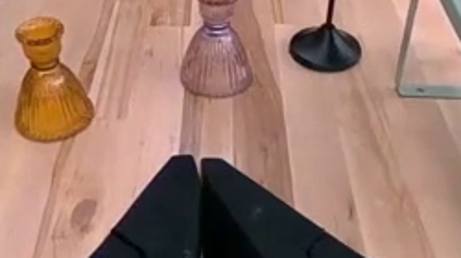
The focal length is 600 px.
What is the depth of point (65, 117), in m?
0.513
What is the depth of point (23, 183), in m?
0.475
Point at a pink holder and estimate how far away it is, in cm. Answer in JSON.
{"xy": [216, 45], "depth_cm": 54.9}
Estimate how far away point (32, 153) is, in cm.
50.2
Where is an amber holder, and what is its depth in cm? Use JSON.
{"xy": [50, 83], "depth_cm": 50.9}
